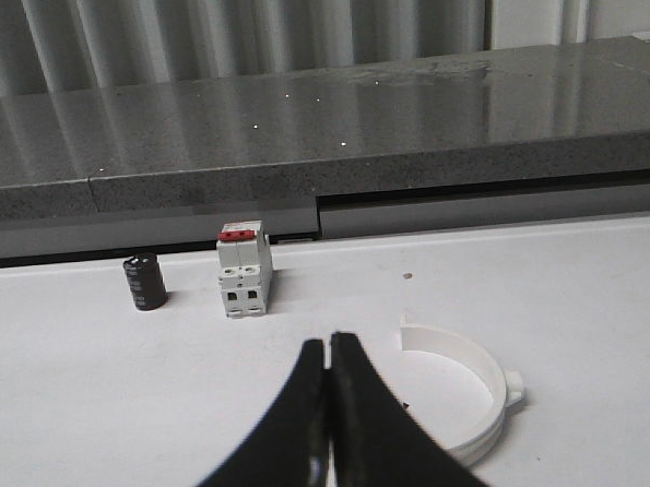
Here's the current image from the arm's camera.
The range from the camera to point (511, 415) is 34.8cm.
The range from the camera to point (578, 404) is 35.1cm.
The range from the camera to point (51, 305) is 52.6cm.
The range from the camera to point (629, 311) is 43.1cm.
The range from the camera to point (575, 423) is 33.7cm.
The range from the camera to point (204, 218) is 58.0cm.
